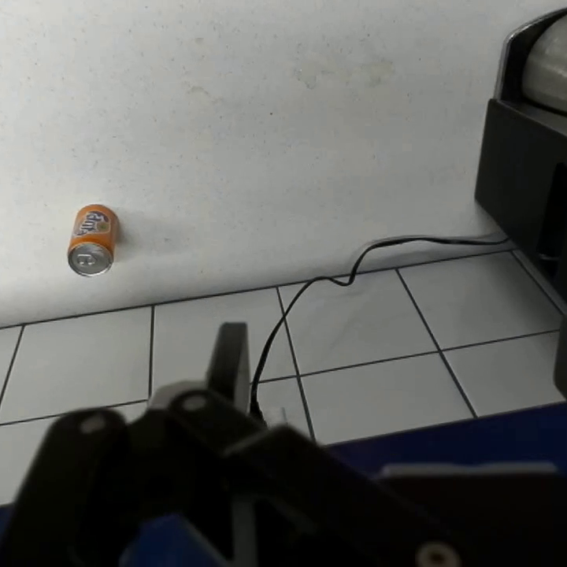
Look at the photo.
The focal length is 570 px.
Judging by the image, how wide do you think the can is? Tell me briefly.
The can measures 53 mm across.
